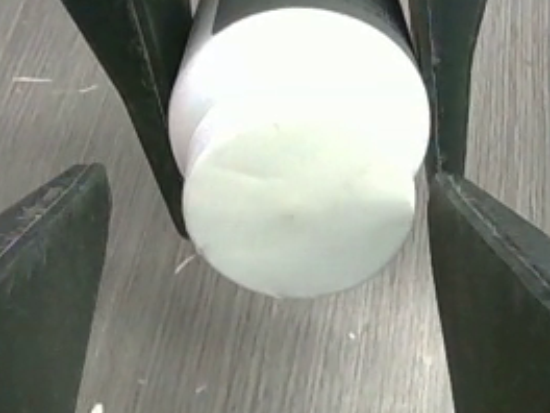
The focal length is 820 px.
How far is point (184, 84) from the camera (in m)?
0.149
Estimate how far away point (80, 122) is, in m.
0.356
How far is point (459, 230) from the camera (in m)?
0.125
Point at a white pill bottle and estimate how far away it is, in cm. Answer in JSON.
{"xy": [298, 101], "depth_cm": 13.0}
